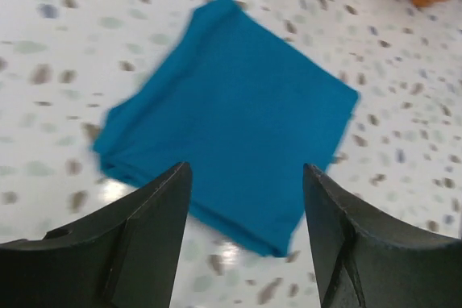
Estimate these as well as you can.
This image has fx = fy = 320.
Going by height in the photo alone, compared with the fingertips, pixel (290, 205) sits lower.
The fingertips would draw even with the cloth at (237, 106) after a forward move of 15.5 cm.
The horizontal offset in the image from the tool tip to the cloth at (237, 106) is 1.9 cm left.
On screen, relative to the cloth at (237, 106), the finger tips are lower.
